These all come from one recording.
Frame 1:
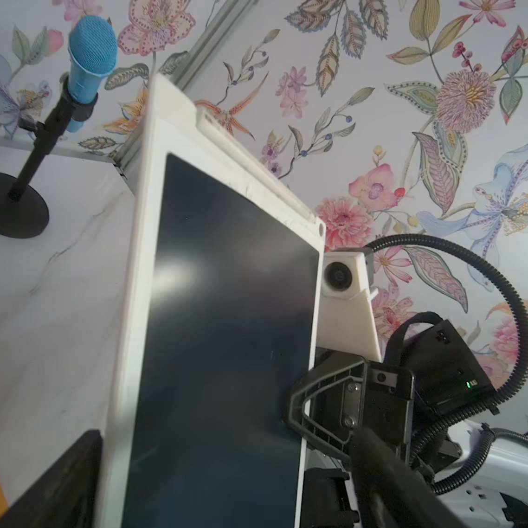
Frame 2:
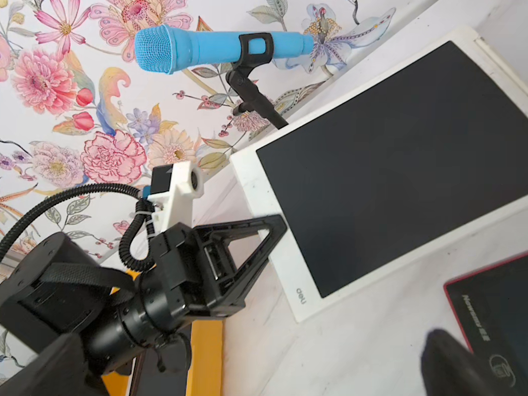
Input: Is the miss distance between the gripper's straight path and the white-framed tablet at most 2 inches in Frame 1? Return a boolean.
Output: true
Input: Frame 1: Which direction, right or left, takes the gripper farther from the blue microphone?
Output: right
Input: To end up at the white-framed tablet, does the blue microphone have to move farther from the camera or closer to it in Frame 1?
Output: closer
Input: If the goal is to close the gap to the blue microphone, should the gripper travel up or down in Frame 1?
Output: up
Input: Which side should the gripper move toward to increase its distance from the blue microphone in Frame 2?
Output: right
